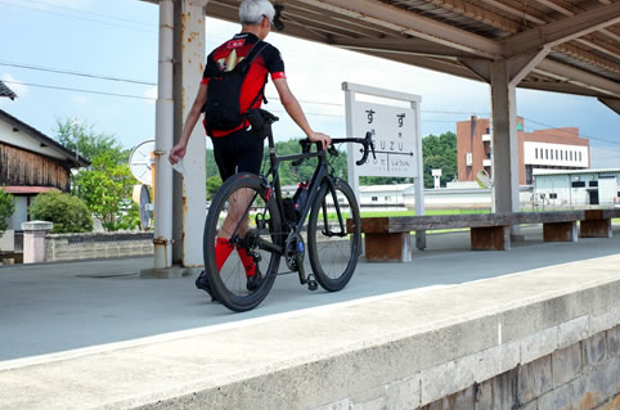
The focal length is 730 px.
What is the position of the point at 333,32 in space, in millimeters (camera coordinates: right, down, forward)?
(471, -3409, 14204)

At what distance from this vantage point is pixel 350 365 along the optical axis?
2922 millimetres

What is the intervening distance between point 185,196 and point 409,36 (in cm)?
797

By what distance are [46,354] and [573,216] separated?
32.2 feet

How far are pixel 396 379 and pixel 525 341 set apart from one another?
1.32m

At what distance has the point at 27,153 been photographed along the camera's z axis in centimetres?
2972

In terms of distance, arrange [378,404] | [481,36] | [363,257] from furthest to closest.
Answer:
[481,36]
[363,257]
[378,404]

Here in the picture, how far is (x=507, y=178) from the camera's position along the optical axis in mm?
15230

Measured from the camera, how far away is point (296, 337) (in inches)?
121

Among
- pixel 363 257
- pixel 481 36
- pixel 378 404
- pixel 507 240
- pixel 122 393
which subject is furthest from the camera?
pixel 481 36

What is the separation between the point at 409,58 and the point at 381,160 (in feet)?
17.0

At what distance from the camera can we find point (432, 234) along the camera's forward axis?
16759mm

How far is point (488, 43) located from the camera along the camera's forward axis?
14539mm

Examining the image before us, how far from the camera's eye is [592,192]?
226 feet

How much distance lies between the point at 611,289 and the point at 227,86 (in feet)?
10.3

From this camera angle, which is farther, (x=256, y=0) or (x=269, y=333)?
(x=256, y=0)

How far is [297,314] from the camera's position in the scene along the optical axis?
379cm

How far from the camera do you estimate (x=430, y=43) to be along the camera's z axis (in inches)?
565

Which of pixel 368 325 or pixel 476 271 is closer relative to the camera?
pixel 368 325

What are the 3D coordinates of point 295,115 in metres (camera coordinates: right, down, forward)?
(-0.09, -0.57, 4.53)

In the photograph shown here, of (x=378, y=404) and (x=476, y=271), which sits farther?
(x=476, y=271)

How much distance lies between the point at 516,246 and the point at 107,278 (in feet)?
21.9

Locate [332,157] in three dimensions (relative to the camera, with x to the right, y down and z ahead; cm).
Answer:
(15, -32, 491)
